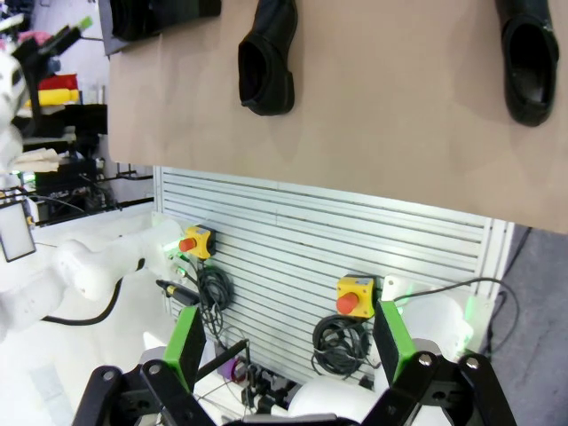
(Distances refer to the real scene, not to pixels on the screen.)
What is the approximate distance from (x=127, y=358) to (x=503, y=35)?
61.88 inches

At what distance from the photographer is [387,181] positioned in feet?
1.61

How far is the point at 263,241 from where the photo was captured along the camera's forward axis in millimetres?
843

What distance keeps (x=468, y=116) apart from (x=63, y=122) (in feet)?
6.68

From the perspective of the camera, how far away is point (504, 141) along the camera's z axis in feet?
1.22

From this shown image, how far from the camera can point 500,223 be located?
1.676 feet

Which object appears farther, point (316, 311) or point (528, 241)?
point (528, 241)

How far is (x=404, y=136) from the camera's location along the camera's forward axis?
0.46m

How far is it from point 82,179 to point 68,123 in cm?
120.4

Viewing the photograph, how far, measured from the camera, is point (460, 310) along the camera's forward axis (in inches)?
22.09

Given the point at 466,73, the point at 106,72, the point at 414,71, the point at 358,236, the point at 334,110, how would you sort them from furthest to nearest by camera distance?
1. the point at 106,72
2. the point at 358,236
3. the point at 334,110
4. the point at 414,71
5. the point at 466,73

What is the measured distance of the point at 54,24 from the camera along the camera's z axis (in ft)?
11.37

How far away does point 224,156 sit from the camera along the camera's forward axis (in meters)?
0.67

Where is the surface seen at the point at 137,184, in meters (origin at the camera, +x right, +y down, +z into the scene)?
(-1.208, -0.292, 2.463)

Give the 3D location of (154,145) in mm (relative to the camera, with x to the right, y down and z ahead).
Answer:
(-345, -199, 801)

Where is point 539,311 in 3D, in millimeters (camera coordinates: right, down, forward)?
(1099, 398, 1038)

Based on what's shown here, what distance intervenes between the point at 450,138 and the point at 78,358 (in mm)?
1457

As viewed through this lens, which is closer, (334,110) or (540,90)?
(540,90)

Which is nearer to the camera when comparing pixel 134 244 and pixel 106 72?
pixel 134 244

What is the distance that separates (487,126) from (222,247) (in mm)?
756

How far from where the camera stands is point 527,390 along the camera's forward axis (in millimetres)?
1089

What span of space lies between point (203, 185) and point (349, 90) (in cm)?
56.2

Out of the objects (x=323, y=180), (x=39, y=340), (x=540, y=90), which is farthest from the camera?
(x=39, y=340)
